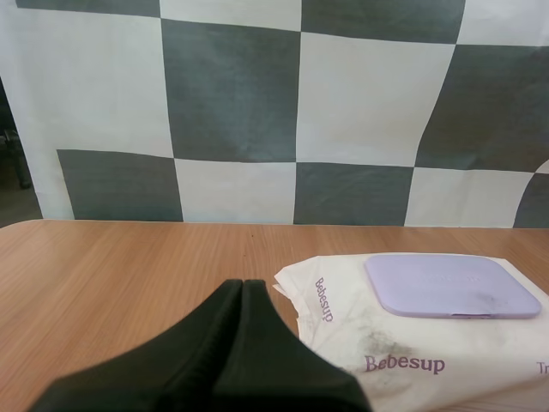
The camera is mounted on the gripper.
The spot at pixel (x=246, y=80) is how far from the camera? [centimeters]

37.8 cm

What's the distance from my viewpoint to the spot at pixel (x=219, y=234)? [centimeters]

43.5 cm

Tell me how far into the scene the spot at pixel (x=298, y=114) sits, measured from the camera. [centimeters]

39.9 cm

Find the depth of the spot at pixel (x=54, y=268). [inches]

14.5 in

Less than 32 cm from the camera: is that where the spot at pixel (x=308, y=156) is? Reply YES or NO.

NO

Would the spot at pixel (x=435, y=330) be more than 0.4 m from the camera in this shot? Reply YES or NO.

NO

